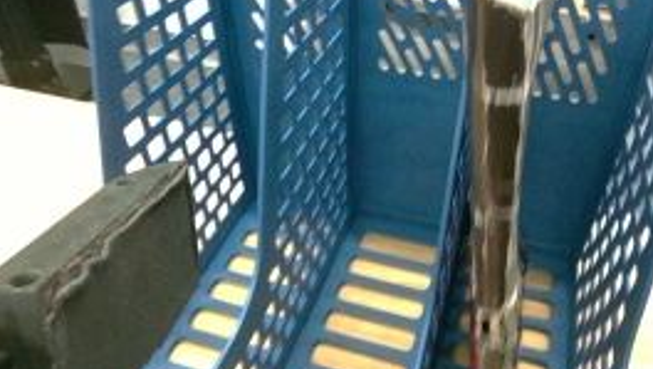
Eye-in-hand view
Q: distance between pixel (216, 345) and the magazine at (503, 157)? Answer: Roughly 29.4 centimetres.
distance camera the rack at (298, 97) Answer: Roughly 25.8 centimetres.
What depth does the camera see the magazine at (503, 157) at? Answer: Roughly 8.5 centimetres.
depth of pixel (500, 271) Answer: Roughly 10.2 centimetres.
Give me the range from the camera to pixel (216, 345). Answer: Roughly 34.5 centimetres.
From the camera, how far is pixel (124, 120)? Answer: Roughly 27.6 centimetres.
